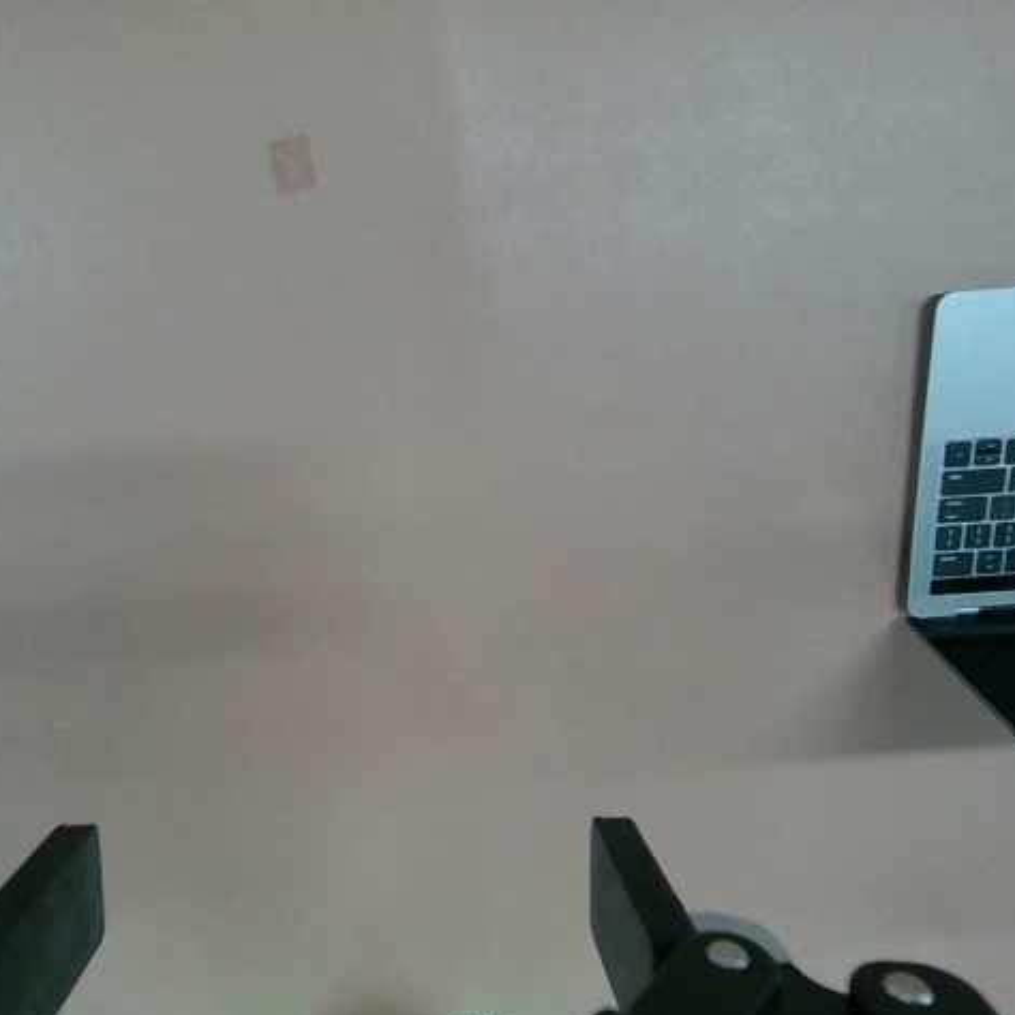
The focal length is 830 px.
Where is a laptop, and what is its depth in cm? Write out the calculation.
Pixel: (992, 568)
Edge pixels: (993, 290), (993, 705)
Apparent span = 705 - 290 = 415 px
Physical span: about 24.6 cm
Distance = focal length * physical span / apparent span = 830 * 24.6 / 415 = 49.2 cm
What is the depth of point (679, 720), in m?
0.58
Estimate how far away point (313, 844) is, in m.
0.61
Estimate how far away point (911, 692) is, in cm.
56.8
